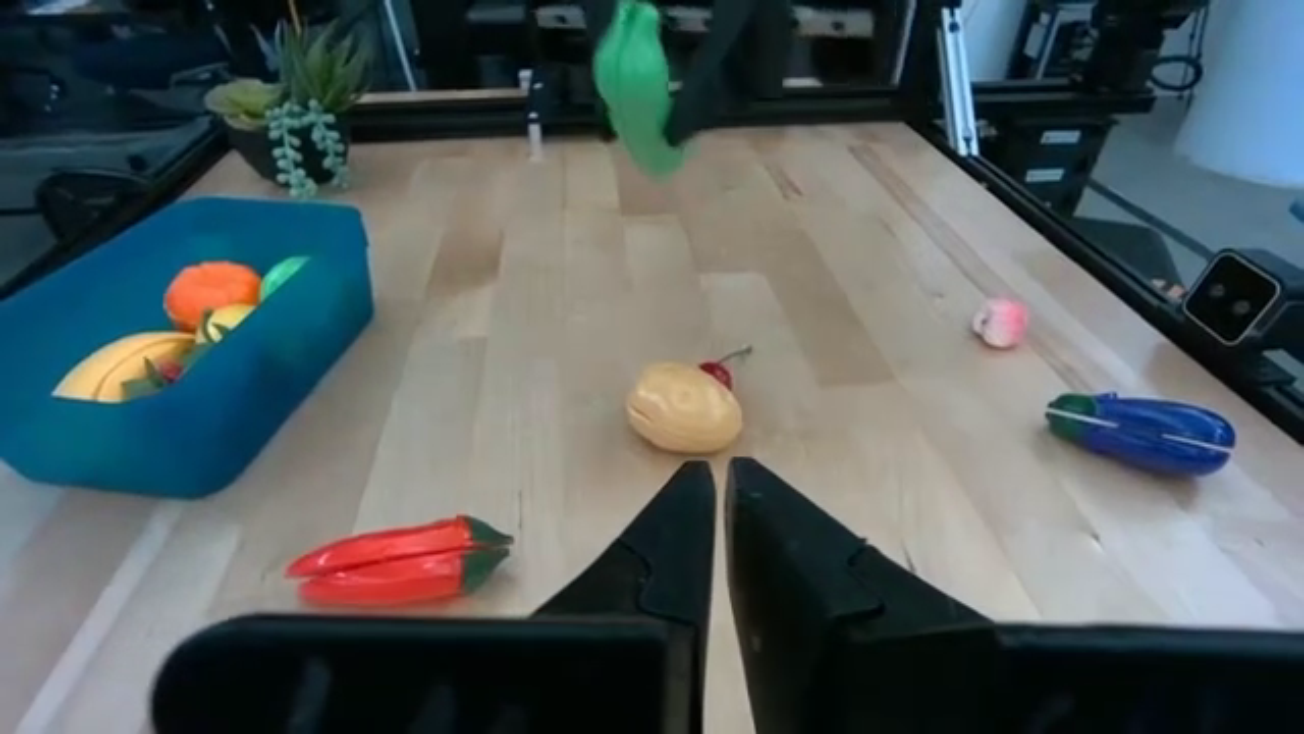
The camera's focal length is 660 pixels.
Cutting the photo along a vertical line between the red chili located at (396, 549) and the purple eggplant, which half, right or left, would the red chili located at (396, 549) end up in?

Left.

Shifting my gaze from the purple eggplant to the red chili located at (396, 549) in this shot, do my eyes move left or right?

Left.

